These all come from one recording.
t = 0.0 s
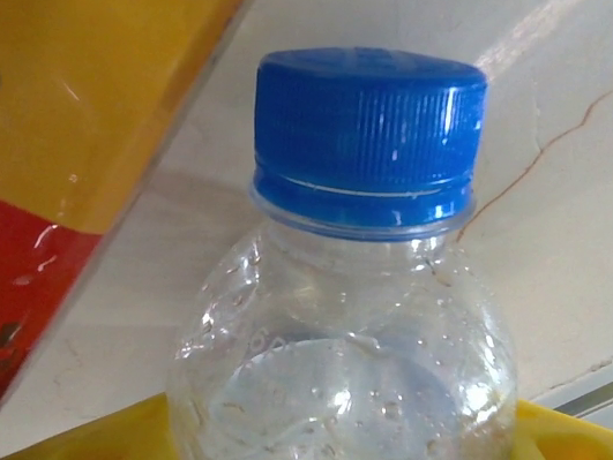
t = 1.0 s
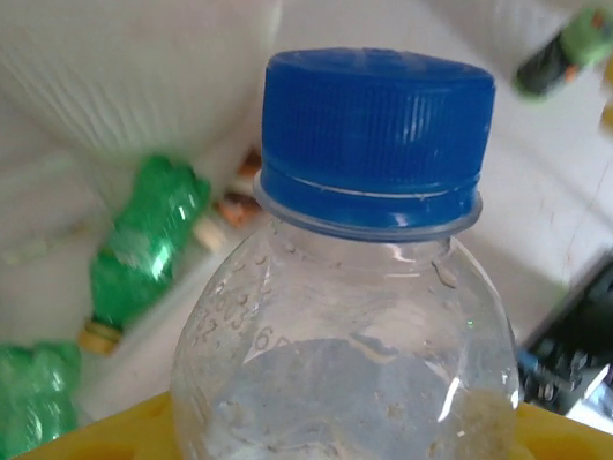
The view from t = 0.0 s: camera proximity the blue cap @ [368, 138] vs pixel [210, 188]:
the blue cap @ [368, 138]
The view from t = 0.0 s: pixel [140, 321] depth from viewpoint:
11.8 cm
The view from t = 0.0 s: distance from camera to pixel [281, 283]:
7.9 cm
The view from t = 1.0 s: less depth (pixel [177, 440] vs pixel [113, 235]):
pixel [177, 440]
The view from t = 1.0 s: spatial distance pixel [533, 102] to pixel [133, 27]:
47.3 cm
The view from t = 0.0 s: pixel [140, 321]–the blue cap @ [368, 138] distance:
8.5 cm
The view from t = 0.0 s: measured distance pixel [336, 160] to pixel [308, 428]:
3.8 cm
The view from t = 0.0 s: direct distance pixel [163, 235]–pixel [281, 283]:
3.7 cm
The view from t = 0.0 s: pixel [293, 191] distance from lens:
6.8 cm
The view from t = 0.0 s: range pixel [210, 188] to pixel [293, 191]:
3.3 cm
